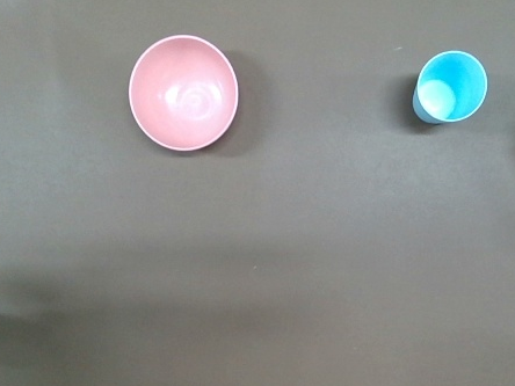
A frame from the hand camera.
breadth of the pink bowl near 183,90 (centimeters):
13
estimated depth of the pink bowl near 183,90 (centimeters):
57
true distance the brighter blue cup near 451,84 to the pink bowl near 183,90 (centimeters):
34
